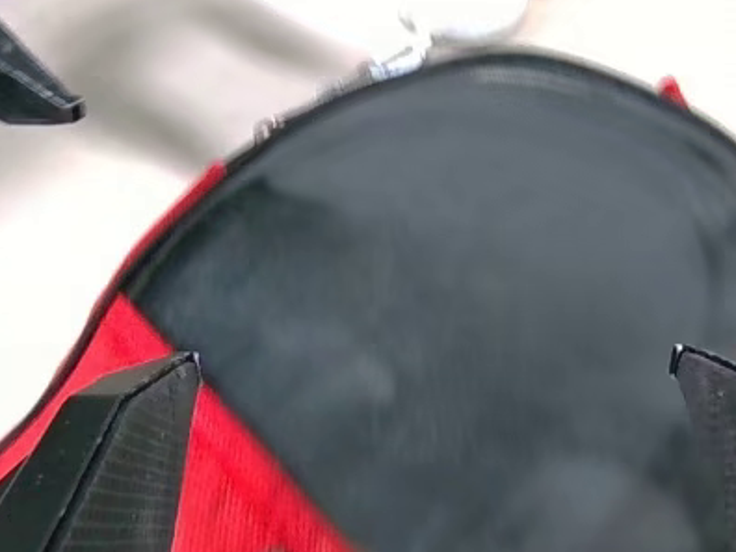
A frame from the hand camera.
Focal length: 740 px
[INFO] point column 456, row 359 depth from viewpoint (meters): 0.163
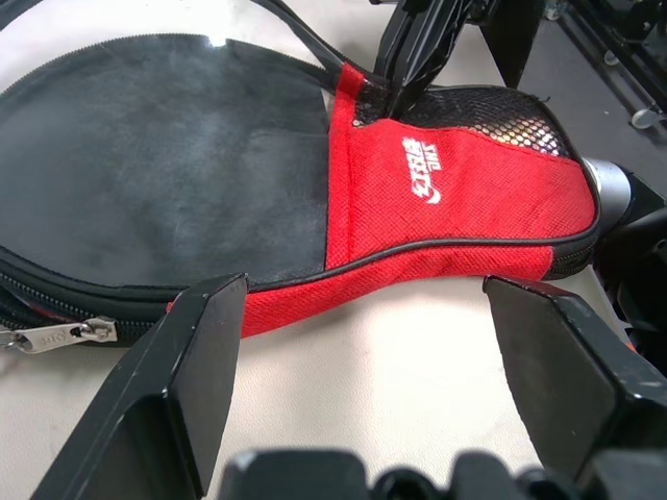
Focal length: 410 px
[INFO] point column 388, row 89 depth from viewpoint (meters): 0.205
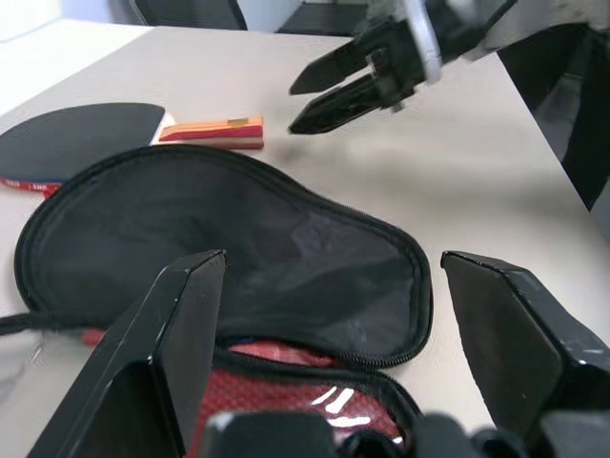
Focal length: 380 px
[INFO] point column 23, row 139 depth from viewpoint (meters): 0.352
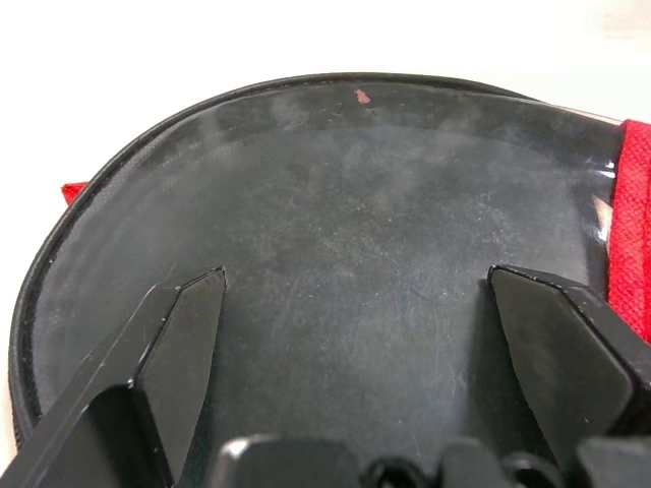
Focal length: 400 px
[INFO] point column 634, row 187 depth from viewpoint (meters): 0.116
